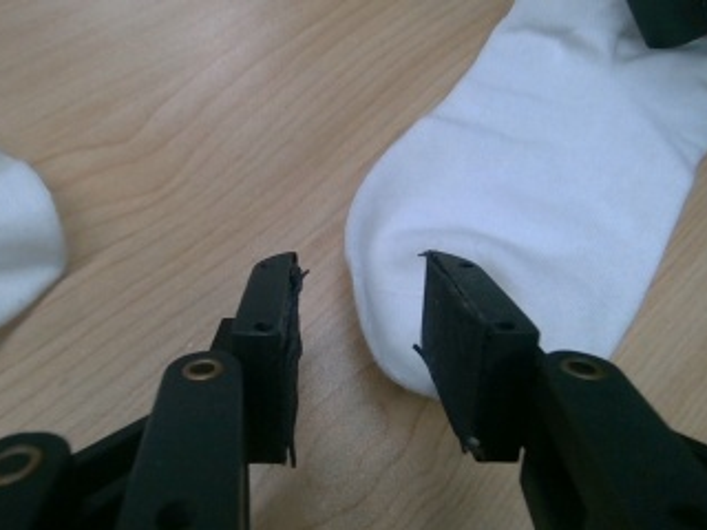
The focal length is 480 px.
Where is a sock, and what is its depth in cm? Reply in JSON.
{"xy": [531, 182], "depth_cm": 14.2}
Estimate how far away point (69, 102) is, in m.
0.169
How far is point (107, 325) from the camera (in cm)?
12.8
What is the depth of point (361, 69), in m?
0.178
